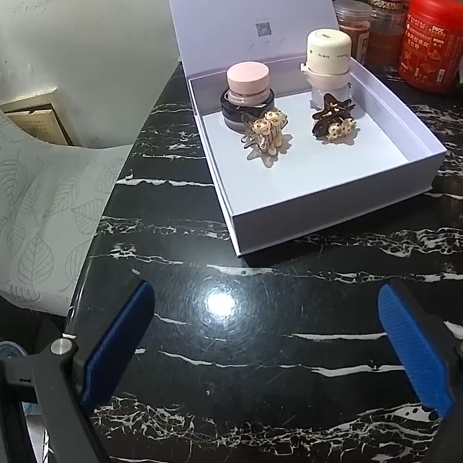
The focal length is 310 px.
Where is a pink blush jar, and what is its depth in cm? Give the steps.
Pixel: (248, 93)
Edges: (220, 101), (272, 90)
Apparent size = sqrt((272 - 220)**2 + (101 - 90)**2) = 53 px
Actual size ~ 6.4 cm
Depth = focal length * actual size / apparent size = 310 * 6.4 / 53 = 37.4 cm
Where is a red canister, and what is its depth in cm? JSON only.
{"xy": [436, 27], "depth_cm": 34.7}
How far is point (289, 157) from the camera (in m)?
0.344
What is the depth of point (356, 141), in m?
0.358
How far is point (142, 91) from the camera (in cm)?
69.9
